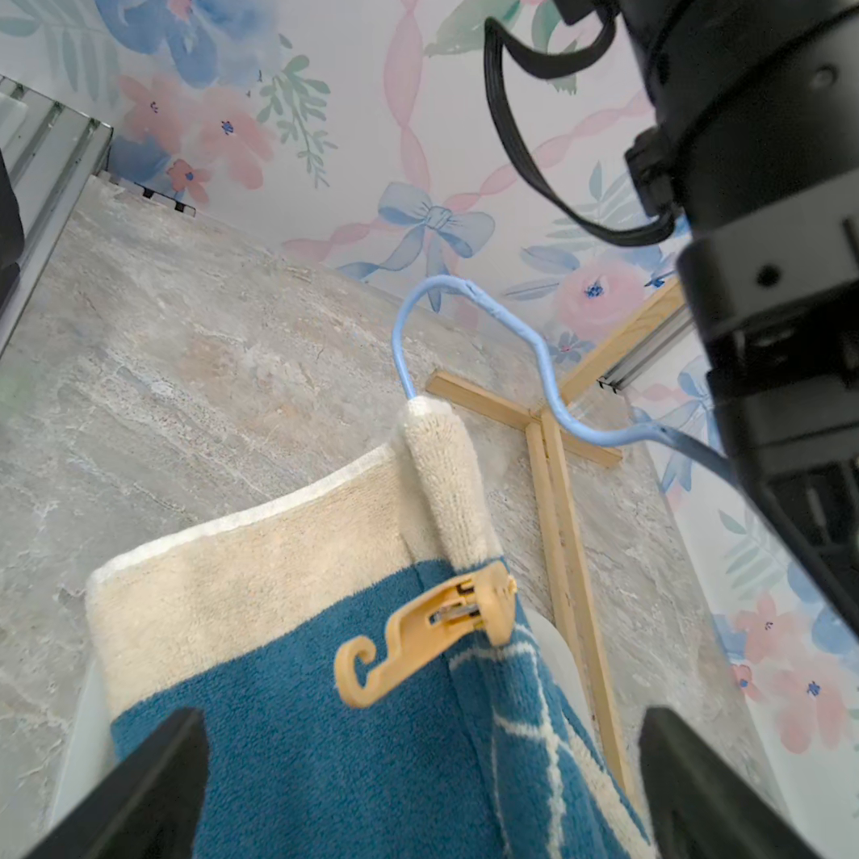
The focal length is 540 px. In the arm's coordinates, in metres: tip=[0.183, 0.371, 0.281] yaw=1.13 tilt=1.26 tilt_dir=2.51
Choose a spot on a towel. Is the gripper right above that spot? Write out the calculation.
Towel: pixel (328, 779)
Spot straight below the gripper: (244, 829)
Gap right in the picture: about 0.022 m
Gap up in the picture: about 0.014 m
Picture right, in the arm's axes = (cos(yaw), sin(yaw)) = (cos(1.13), sin(1.13)) = (0.427, 0.904)
Picture up, in the arm's axes = (-sin(yaw), cos(yaw)) = (-0.904, 0.427)
Move = gap right * picture right + gap up * picture up = 0.022 * (0.427, 0.904) + 0.014 * (-0.904, 0.427) = (-0.003, 0.026) m
New position = tip + move = (0.183, 0.371) + (-0.003, 0.026) = (0.180, 0.397) m
Length of the move = sqrt((-0.003)^2 + 0.026^2) = 0.026 m
Lined up (within 0.02 m)? 0.026 >= 0.02, so no
